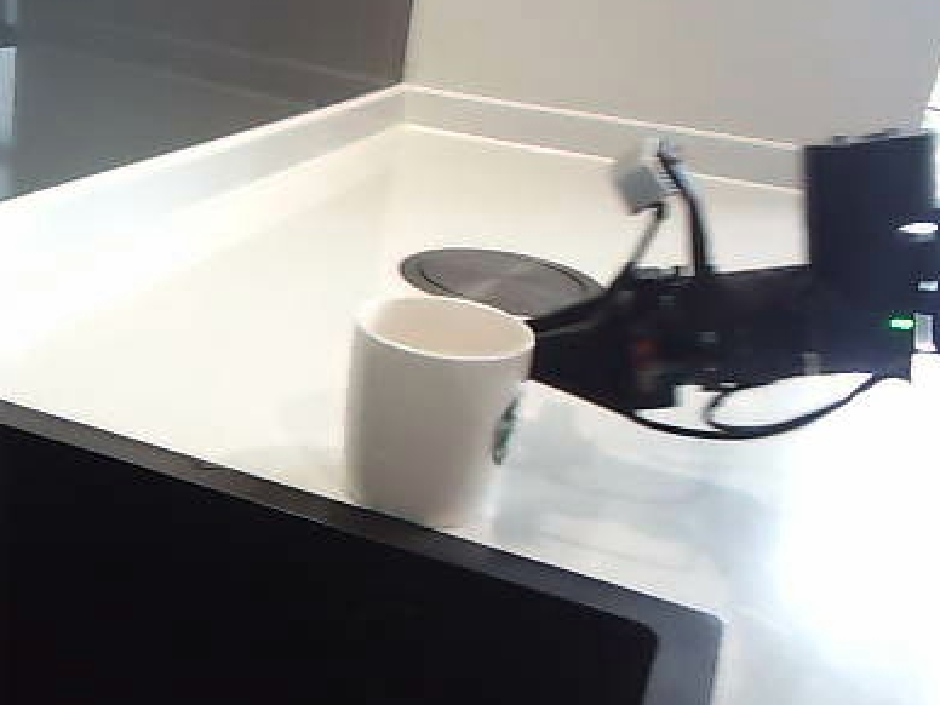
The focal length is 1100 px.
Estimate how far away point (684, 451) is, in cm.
63.5
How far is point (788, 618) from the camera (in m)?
0.487
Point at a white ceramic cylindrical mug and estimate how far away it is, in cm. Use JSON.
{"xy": [442, 362], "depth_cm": 49.6}
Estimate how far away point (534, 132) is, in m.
1.385
